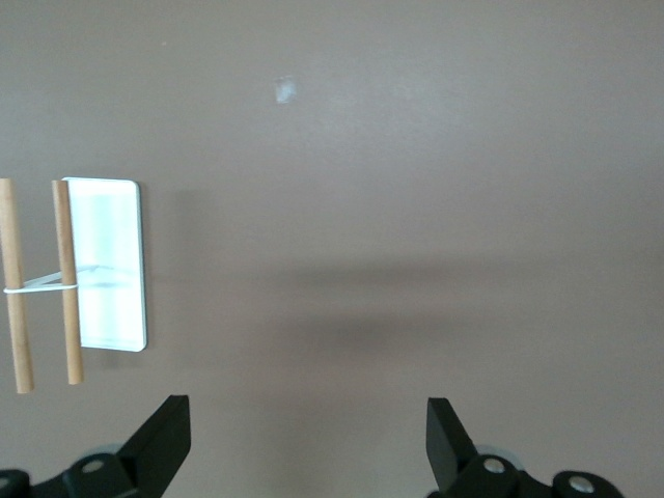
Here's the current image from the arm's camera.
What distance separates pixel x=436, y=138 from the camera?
48.6 centimeters
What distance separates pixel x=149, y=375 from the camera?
58.1 centimeters
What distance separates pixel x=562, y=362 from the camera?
52.3 centimeters
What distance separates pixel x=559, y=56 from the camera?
45.7 centimeters
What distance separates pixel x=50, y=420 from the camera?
61.2 centimeters
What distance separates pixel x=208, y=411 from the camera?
58.4 centimeters
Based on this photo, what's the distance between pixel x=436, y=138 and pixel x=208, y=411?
49.1 centimeters
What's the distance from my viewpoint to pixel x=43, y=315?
57.8 centimeters
